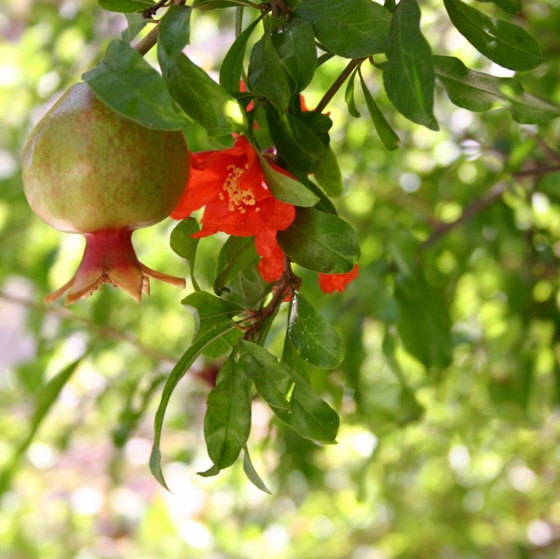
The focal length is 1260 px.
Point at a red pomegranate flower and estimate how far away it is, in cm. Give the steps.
Pixel: (237, 202)
Opposite edges: (199, 152), (283, 270)
Size in the image = sqrt((283 - 199)^2 + (270 - 152)^2) = 145 px
Actual size: about 5.6 cm
Depth = focal length * actual size / size in the image = 1260 * 5.6 / 145 = 48.7 cm
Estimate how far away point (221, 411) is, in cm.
46.1
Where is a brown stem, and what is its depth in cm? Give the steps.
Pixel: (275, 301)
Opposite edges: (248, 340), (291, 261)
Size in the image = sqrt((291 - 248)^2 + (340 - 261)^2) = 90 px
Actual size: about 3.5 cm
Depth = focal length * actual size / size in the image = 1260 * 3.5 / 90 = 49.0 cm
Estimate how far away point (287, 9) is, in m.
0.480
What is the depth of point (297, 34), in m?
0.465
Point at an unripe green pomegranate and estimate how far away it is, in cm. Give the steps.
Pixel: (103, 187)
Opposite edges: (79, 83), (136, 300)
Size in the image = sqrt((136 - 79)^2 + (300 - 83)^2) = 224 px
Actual size: about 7.9 cm
Depth = focal length * actual size / size in the image = 1260 * 7.9 / 224 = 44.4 cm
